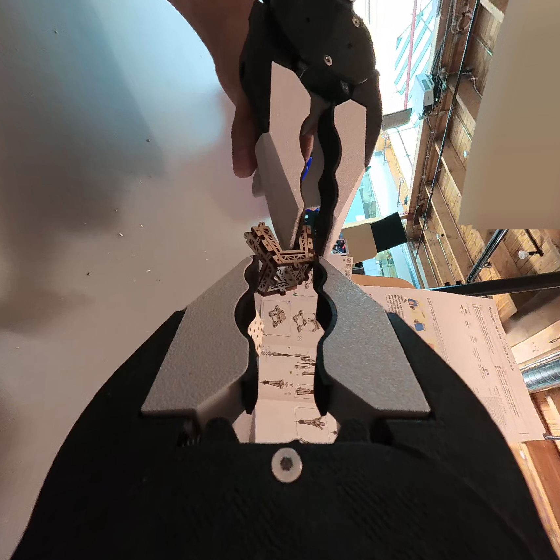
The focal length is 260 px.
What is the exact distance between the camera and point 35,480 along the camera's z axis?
12.2 centimetres

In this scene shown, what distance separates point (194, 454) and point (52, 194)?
0.169m

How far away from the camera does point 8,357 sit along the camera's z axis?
0.397 feet

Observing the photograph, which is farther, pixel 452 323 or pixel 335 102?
pixel 452 323

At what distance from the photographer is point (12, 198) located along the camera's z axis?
0.435ft

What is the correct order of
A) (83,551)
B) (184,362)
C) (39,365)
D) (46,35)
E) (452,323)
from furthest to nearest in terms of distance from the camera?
(452,323) → (46,35) → (39,365) → (184,362) → (83,551)

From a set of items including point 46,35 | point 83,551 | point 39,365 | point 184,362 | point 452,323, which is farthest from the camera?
point 452,323

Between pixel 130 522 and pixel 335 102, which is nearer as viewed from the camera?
pixel 130 522

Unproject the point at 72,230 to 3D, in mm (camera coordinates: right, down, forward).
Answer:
(-121, -29, 158)

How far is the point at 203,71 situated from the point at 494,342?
738mm

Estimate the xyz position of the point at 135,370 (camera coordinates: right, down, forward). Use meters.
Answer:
(-0.039, 0.025, 0.073)

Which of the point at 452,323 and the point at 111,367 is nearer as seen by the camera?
the point at 111,367

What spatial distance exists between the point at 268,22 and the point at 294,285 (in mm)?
143

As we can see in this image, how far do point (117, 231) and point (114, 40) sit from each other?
0.162 meters

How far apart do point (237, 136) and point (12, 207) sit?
12.5cm

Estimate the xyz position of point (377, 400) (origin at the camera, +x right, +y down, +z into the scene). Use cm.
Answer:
(2.4, 3.0, 6.4)

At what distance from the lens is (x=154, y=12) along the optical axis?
0.283 m

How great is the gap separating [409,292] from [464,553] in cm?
56.5

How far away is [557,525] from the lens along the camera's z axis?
11.283 ft

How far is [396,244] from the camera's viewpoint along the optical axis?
1.920m

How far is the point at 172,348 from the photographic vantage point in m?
0.079

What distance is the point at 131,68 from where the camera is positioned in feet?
0.762

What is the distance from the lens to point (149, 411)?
2.48 inches
